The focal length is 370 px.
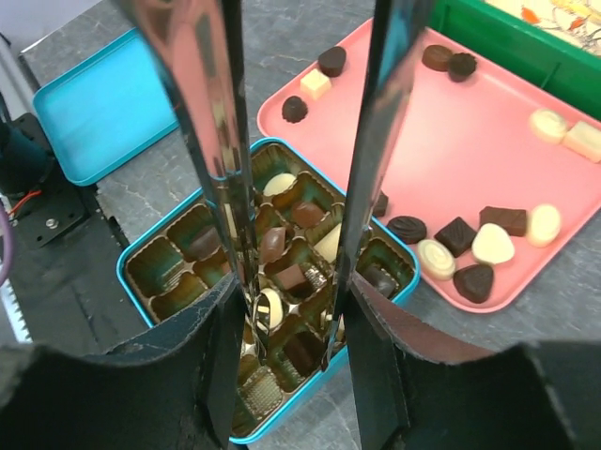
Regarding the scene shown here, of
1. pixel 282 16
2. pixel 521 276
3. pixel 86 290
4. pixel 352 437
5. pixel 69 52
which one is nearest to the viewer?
pixel 352 437

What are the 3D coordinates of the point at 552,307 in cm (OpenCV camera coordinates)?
(20.2, 6.5, 28.9)

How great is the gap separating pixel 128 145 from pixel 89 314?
0.19 m

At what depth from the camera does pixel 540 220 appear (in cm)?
30.0

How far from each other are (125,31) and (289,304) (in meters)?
0.47

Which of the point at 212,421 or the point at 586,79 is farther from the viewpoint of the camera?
the point at 586,79

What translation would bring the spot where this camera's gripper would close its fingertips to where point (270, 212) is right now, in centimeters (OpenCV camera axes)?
(-2.2, -3.2, 16.9)

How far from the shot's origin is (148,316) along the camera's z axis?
0.28 m

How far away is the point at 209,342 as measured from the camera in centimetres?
8.5

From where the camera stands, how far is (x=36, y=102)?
474 mm

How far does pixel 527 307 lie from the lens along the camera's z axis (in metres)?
0.29

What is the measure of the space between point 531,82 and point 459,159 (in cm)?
11.1

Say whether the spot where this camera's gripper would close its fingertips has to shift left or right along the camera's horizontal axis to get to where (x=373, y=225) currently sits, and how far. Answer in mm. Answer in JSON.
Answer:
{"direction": "right", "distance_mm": 59}

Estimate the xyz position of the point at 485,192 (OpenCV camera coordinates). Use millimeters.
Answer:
(170, -30, 333)

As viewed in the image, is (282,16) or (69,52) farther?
(69,52)

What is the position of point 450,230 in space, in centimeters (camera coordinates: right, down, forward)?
(12.8, 0.4, 31.0)

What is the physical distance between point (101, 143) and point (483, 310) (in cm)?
43.9

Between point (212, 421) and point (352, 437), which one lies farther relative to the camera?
point (352, 437)

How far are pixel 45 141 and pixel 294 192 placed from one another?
32.8 cm

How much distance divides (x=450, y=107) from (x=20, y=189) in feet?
1.54

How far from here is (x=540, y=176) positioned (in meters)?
0.33

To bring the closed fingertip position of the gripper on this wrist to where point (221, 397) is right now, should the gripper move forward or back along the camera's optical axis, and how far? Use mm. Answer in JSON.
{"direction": "back", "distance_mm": 54}

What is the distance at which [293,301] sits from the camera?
303mm

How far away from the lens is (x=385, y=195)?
0.33 m

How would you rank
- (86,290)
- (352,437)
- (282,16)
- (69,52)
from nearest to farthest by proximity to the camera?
(352,437)
(86,290)
(282,16)
(69,52)

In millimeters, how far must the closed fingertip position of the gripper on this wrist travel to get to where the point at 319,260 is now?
165

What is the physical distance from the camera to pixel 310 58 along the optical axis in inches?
17.17
